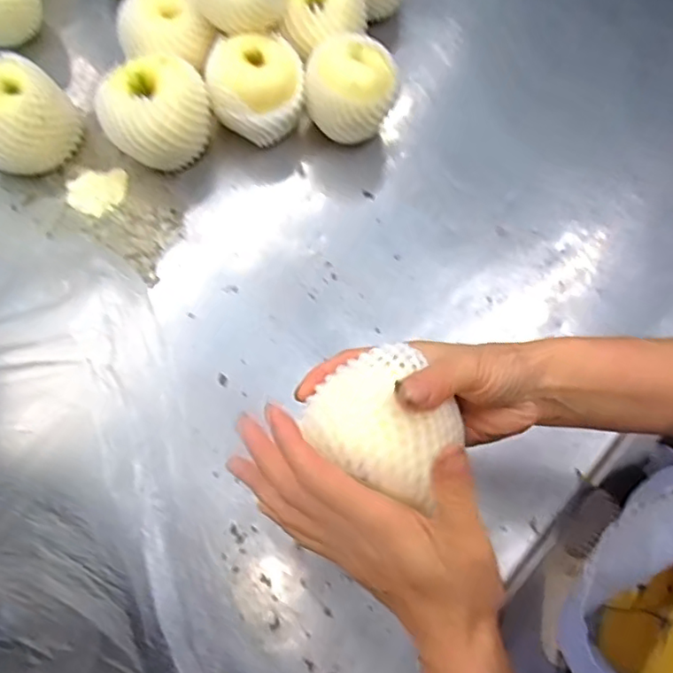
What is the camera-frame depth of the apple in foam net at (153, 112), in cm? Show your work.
Opposite edges: (156, 53), (156, 169)
Actual span across the view ≈ 11.3 cm
Apparent span = 169 - 53 = 116 px
Focal length ≈ 590 px
Depth = focal length · actual span / apparent span = 590 · 11.3 / 116 = 57.5 cm
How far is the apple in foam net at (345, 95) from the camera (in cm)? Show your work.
Opposite edges: (349, 32), (349, 145)
Actual span across the view ≈ 11.4 cm
Apparent span = 145 - 32 = 113 px
Depth = focal length · actual span / apparent span = 590 · 11.4 / 113 = 59.5 cm
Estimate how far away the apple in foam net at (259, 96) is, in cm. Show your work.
Opposite edges: (259, 33), (259, 147)
Actual span across the view ≈ 11.5 cm
Apparent span = 147 - 33 = 114 px
Depth = focal length · actual span / apparent span = 590 · 11.5 / 114 = 59.5 cm
